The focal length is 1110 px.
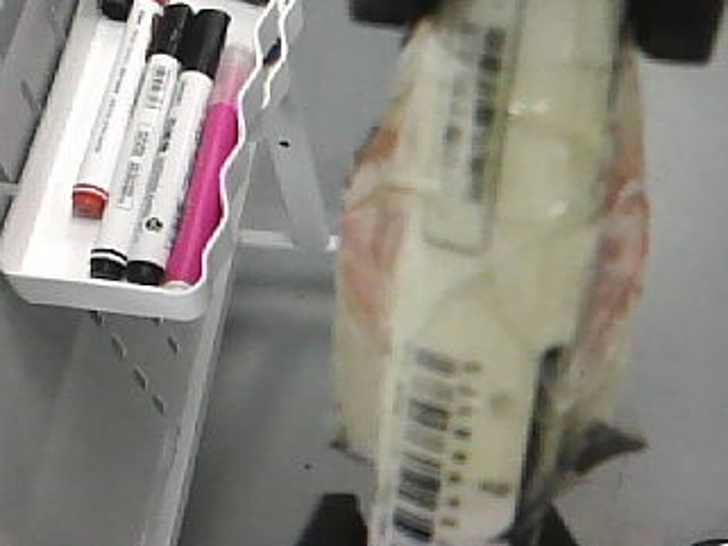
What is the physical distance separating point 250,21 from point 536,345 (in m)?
0.471

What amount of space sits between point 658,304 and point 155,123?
798 millimetres

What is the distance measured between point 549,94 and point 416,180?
0.039 ft

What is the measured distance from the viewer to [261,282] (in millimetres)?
1215

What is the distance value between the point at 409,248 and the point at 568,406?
0.020m

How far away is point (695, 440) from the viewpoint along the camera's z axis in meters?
1.101

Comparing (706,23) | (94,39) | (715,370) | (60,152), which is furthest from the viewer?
(715,370)

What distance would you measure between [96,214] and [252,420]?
683 millimetres

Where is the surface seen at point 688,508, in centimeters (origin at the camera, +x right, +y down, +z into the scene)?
(31.4, 22.9, 107.0)

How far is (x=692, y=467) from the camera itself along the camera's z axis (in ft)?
3.574

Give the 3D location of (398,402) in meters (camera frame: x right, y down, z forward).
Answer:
(0.003, 0.010, 0.088)

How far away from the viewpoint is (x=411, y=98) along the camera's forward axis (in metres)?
0.083

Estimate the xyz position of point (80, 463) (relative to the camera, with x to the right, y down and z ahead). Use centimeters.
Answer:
(-13.7, 9.3, 55.7)

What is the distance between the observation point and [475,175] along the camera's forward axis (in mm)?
81

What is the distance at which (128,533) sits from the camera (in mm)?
639

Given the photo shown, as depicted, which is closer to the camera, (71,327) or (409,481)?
(409,481)

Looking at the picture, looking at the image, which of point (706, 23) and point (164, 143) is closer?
point (706, 23)

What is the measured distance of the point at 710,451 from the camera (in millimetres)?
1095

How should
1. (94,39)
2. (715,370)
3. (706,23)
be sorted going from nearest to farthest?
1. (706,23)
2. (94,39)
3. (715,370)

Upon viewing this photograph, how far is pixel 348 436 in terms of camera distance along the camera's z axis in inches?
3.99

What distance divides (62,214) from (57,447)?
118mm

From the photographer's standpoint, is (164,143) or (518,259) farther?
(164,143)

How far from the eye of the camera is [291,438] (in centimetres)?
112.7
